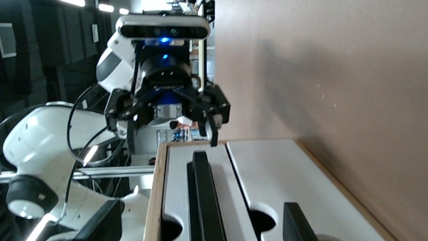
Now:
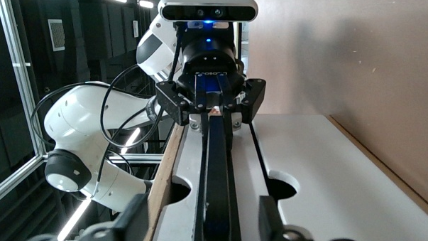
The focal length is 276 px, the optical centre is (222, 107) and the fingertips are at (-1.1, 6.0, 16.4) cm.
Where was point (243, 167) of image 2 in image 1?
[227, 200]
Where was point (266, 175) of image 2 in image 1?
[248, 207]
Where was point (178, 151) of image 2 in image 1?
[164, 186]
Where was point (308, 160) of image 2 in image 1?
[283, 189]
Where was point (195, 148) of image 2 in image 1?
[181, 182]
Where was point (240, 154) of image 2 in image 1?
[222, 187]
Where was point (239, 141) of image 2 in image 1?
[220, 172]
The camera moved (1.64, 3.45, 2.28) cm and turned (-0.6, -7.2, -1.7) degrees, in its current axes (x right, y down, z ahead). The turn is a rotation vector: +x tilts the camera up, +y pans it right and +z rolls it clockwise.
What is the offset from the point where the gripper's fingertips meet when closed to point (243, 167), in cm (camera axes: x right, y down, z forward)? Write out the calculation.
In image 1: (227, 200)
Lens distortion: small
With the camera's turn undone = (227, 200) rotated by (0.6, 7.2, 1.7) degrees = (259, 198)
Parallax in y = 198 - 167 = 31 px
Pixels from centre = 198 - 107 = 91 px
Depth = (focal length * move down - pixels from centre * move ahead) / parallax = (276 * 3.45 - 91 * 2.28) / 31 = (952.2 - 207.48) / 31 = 744.72 / 31 = 24.0 cm
Right of the camera = (x - centre x) * depth / focal length = (243 - 222) * 24.0 / 276 = 1.8 cm
Down from the camera = (y - centre y) * depth / focal length = (167 - 107) * 24.0 / 276 = 5.2 cm
Offset = (right, down, depth) - fingertips = (1.8, 5.2, 24.0) - (-1.1, 6.0, 16.4) = (2.9, -0.8, 7.6) cm
Between the fingers? no
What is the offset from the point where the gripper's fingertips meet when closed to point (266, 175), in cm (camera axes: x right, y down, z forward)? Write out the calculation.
In image 1: (248, 207)
Lens distortion: small
With the camera's turn undone = (248, 207) rotated by (0.6, 7.2, 1.7) degrees = (280, 207)
Parallax in y = 207 - 175 = 32 px
Pixels from centre = 207 - 107 = 100 px
Depth = (focal length * move down - pixels from centre * move ahead) / parallax = (276 * 3.45 - 100 * 2.28) / 32 = (952.2 - 228) / 32 = 724.2 / 32 = 22.6 cm
Right of the camera = (x - centre x) * depth / focal length = (266 - 222) * 22.6 / 276 = 3.6 cm
Down from the camera = (y - centre y) * depth / focal length = (175 - 107) * 22.6 / 276 = 5.6 cm
Offset = (right, down, depth) - fingertips = (3.6, 5.6, 22.6) - (-1.1, 6.0, 16.4) = (4.7, -0.4, 6.2) cm
Between the fingers? no
